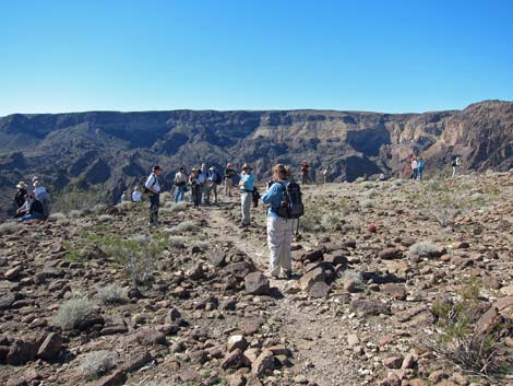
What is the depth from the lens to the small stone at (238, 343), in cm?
428.1
